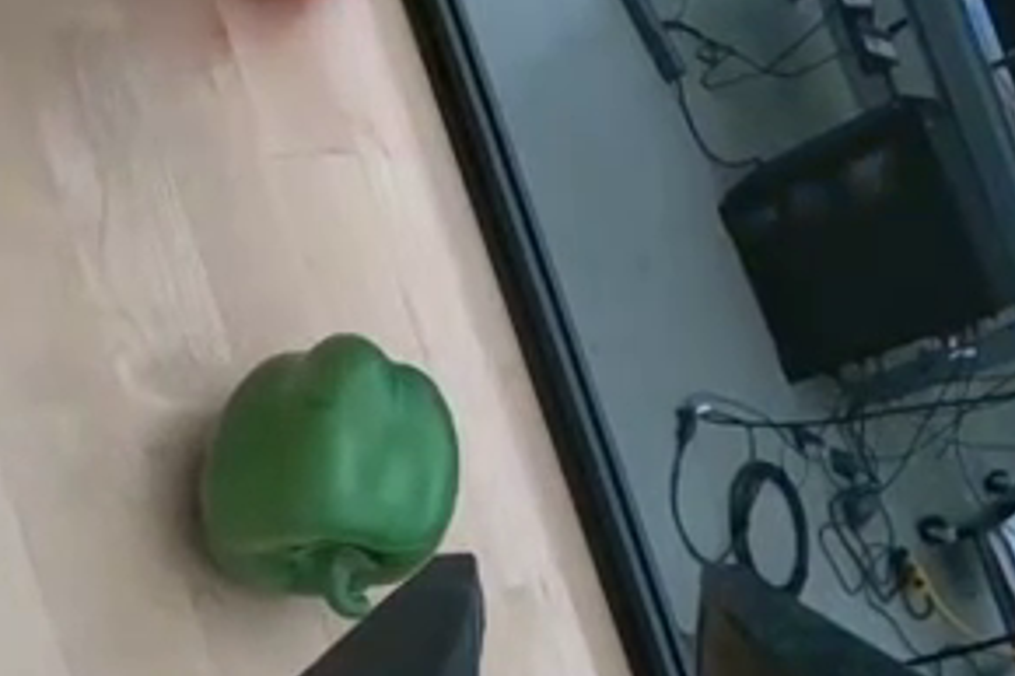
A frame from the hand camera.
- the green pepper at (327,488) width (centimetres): 7.9
